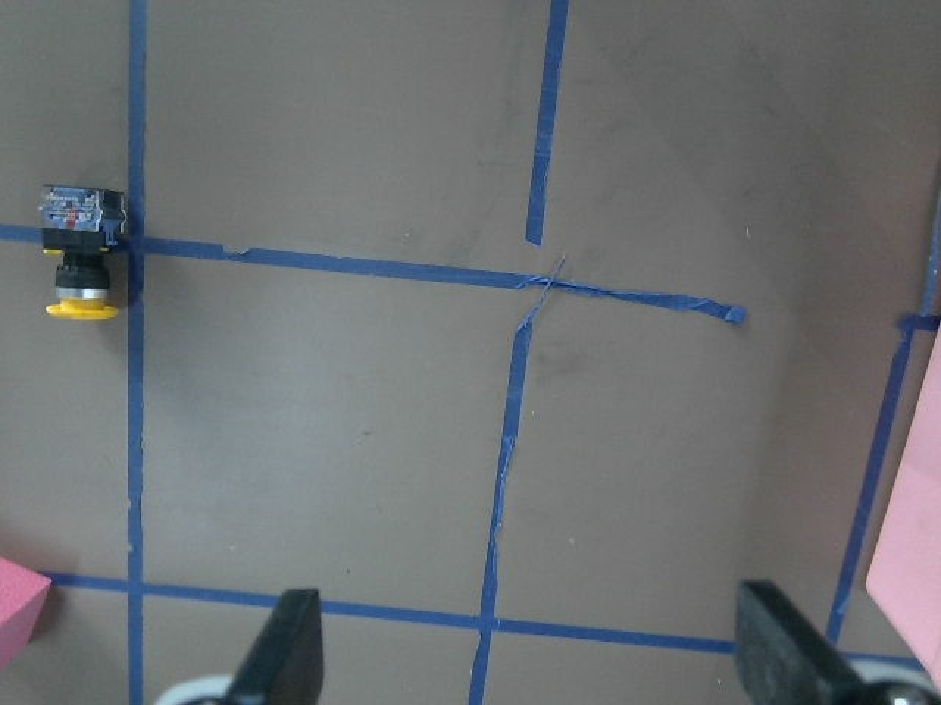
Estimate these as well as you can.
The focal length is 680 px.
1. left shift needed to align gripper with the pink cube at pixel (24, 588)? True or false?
True
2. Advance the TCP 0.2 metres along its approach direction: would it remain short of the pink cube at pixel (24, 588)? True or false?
True
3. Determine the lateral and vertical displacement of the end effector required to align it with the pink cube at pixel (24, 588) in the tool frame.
0.313 metres to the left; 0.127 metres down
